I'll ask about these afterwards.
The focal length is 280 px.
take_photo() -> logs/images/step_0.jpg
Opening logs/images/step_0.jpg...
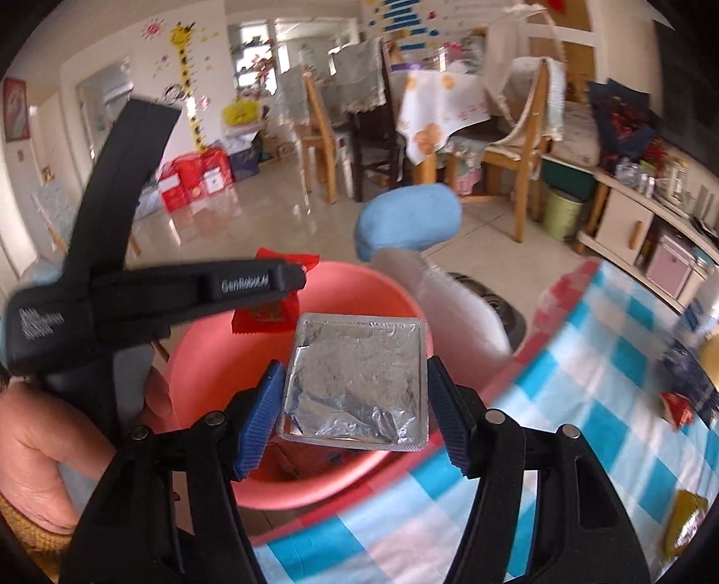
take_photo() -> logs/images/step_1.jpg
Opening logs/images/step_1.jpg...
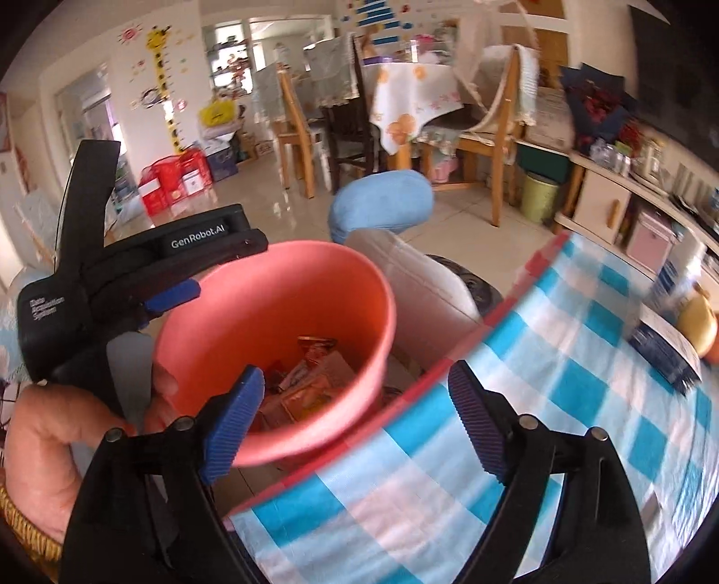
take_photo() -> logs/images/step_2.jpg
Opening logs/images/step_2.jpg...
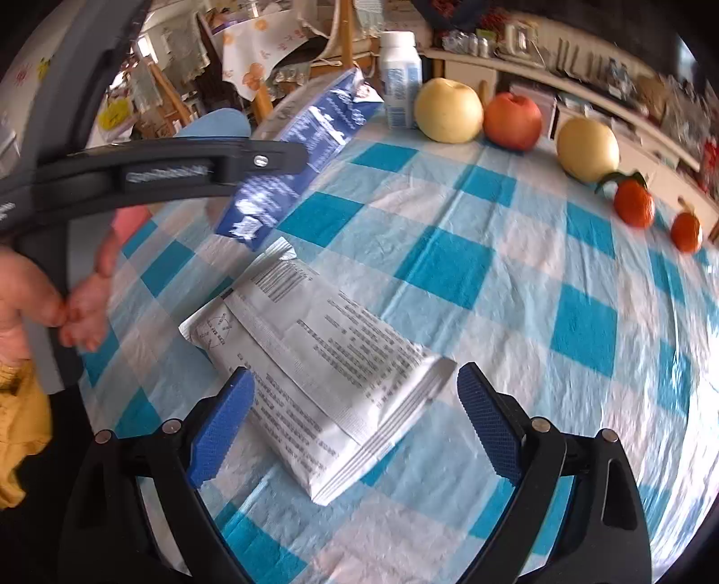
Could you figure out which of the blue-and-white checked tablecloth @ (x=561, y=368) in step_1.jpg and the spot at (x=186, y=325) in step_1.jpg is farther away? The spot at (x=186, y=325) in step_1.jpg
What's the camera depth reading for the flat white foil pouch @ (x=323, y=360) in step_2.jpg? Around 12.7 cm
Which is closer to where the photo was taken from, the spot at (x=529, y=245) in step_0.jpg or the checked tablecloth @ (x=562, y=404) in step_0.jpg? The checked tablecloth @ (x=562, y=404) in step_0.jpg
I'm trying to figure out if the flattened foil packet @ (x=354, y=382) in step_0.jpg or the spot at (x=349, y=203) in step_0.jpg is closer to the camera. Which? The flattened foil packet @ (x=354, y=382) in step_0.jpg
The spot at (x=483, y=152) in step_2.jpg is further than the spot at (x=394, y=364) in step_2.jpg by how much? Around 13.4 cm
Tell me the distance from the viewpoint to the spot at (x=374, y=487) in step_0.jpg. Around 15.3 cm
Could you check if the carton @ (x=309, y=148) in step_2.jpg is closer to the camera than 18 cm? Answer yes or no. Yes
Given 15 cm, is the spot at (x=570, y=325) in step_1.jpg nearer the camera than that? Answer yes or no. No
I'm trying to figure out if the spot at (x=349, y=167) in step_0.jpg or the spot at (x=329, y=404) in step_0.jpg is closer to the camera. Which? The spot at (x=329, y=404) in step_0.jpg
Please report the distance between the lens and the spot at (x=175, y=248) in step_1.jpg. Around 10.4 cm
